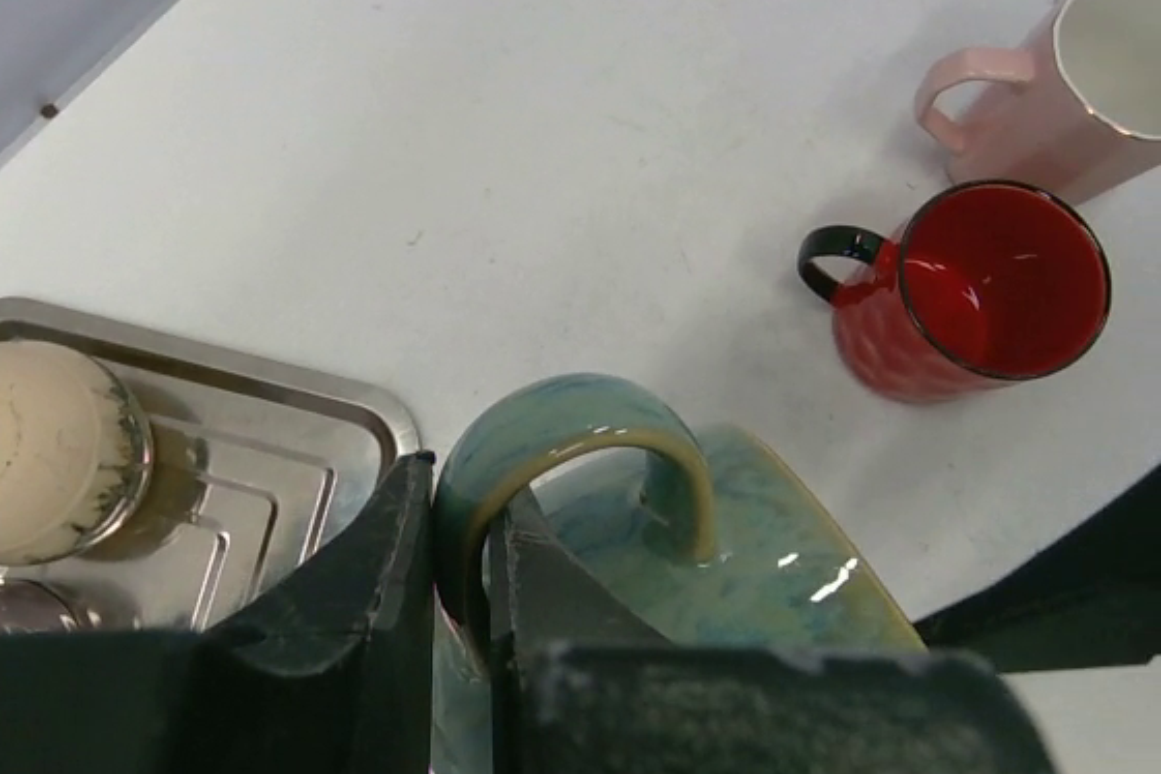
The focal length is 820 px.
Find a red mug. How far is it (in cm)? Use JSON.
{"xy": [984, 294], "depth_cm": 41.1}
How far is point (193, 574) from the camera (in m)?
0.406
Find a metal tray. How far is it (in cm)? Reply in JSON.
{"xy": [272, 452], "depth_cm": 41.6}
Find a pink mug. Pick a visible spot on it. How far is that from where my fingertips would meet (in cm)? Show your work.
Where the fingertips would meet: at (467, 482), depth ≈ 14.9 cm
Pink mug: at (1066, 121), depth ≈ 33.4 cm
Ahead = object depth − fingertip depth = 33.4 − 14.9 = 18.5 cm
Right of the fingertips ≈ 24.3 cm
Down from the fingertips ≈ -12.8 cm
Total distance = √(ahead² + right² + down²) = √(18.5² + 24.3² + (-12.8)²) = 33.1 cm
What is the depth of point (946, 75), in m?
0.351
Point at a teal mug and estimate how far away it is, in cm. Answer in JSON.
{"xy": [702, 534], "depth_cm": 13.6}
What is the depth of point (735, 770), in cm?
3.1
